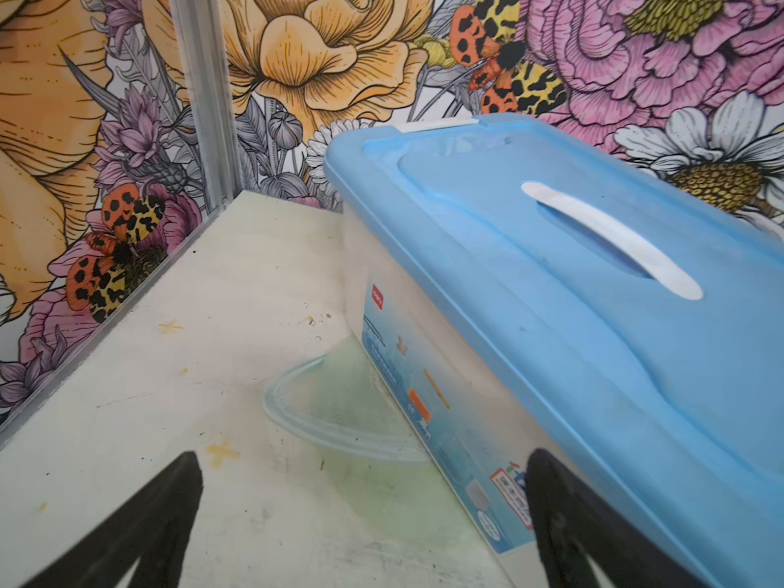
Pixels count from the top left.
pre-approach gripper alignment for the blue-lidded box seen at (595, 315): 0.11 metres to the right, 0.01 metres up
the blue-lidded box seen at (595, 315) forward distance from tips along the gripper's axis: 0.07 metres
